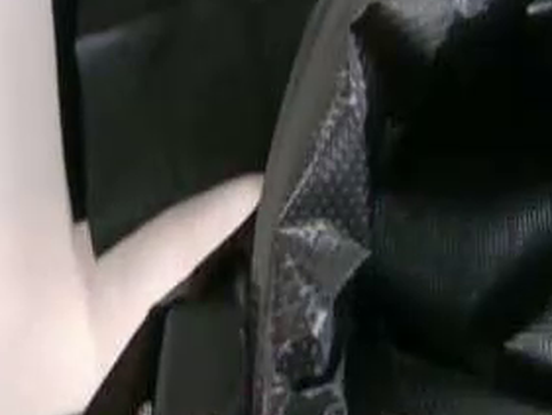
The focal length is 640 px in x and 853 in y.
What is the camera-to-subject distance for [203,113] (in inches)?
16.81

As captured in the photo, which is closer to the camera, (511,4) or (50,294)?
(511,4)

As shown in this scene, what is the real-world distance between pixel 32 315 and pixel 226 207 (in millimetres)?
160

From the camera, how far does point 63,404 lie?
0.495 m

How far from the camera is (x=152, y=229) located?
1.553 feet

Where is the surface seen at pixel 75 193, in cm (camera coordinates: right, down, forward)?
(-13.3, -0.7, 41.3)

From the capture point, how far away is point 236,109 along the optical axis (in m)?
0.438

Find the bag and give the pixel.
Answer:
(523, 187)

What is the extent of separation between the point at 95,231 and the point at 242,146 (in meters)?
0.113

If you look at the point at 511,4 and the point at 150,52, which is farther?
the point at 150,52

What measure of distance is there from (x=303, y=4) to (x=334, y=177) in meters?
0.335

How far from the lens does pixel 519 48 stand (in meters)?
0.134

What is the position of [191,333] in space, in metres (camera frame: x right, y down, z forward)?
(-0.015, 0.017, 0.112)

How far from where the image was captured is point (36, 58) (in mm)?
400

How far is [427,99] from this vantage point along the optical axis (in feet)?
0.421

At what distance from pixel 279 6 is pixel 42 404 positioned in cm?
29.2

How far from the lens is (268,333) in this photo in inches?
3.92
